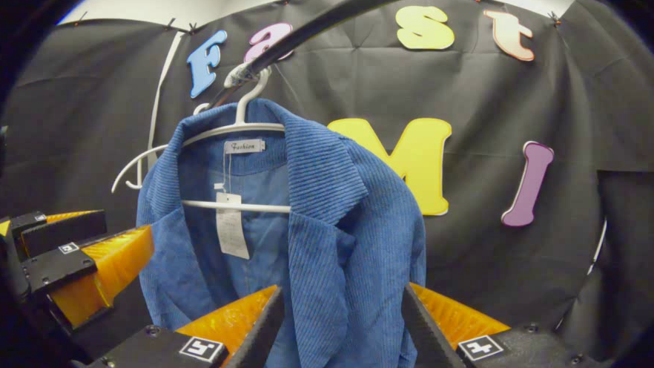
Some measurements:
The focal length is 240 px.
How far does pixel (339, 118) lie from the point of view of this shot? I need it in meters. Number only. 0.685
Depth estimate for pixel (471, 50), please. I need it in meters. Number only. 0.585
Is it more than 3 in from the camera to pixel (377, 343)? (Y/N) Y
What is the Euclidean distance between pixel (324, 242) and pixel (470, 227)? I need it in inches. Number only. 22.9
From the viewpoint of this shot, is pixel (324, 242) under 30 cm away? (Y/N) Y
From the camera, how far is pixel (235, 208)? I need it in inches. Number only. 10.9
